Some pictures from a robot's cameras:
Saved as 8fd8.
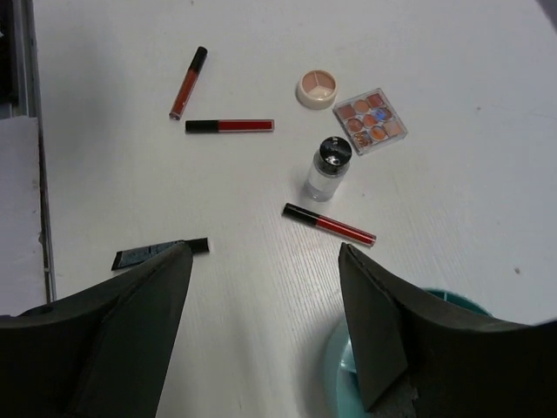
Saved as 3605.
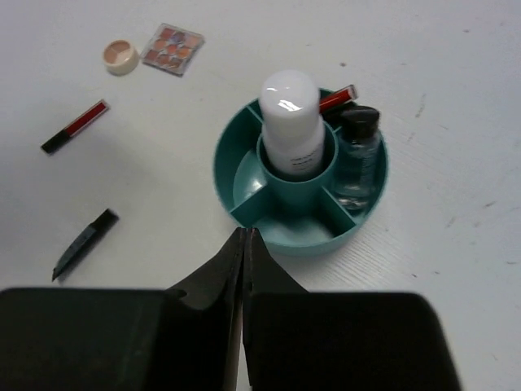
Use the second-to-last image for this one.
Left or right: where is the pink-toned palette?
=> Right.
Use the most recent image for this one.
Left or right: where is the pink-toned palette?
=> Left.
